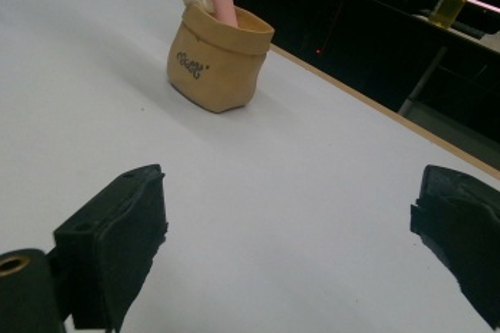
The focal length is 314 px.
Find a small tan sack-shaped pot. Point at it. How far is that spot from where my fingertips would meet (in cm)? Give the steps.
Where the fingertips would meet: at (287, 178), depth ≈ 11.2 cm
Small tan sack-shaped pot: at (219, 61), depth ≈ 25.3 cm
Forward = object depth - fingertip depth = 25.3 - 11.2 = 14.1 cm
Right of the fingertips ≈ -4.4 cm
Down from the fingertips ≈ -8.6 cm
Straight-line distance = sqrt(forward^2 + right^2 + down^2) = sqrt(14.1^2 + (-4.4)^2 + (-8.6)^2) = 17.1 cm
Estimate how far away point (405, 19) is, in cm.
103.6
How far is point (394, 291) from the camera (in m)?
0.181
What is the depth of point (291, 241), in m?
0.187
